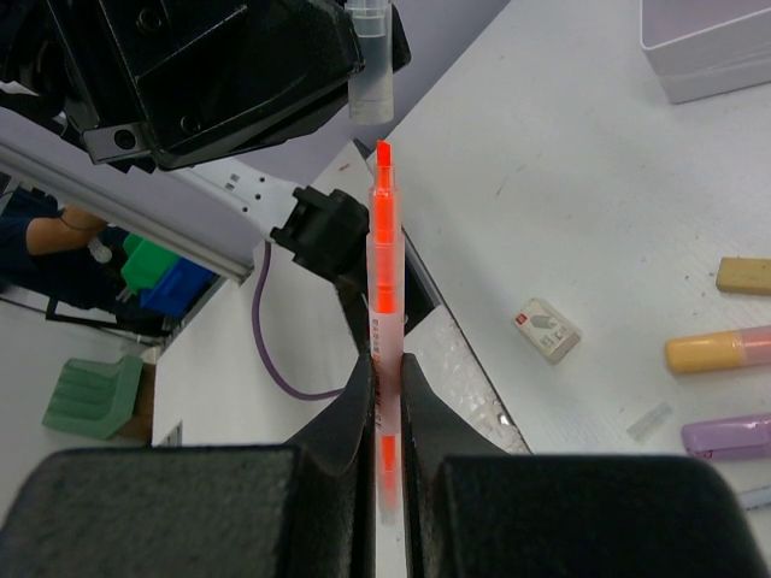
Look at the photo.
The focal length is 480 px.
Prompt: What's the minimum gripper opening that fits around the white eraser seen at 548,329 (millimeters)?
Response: 33 millimeters

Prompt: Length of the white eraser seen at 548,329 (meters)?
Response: 0.055 meters

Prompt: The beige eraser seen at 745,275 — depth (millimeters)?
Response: 313 millimeters

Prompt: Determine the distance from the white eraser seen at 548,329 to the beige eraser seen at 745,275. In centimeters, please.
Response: 13.9 centimeters

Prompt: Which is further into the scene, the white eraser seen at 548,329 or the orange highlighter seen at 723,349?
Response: the white eraser

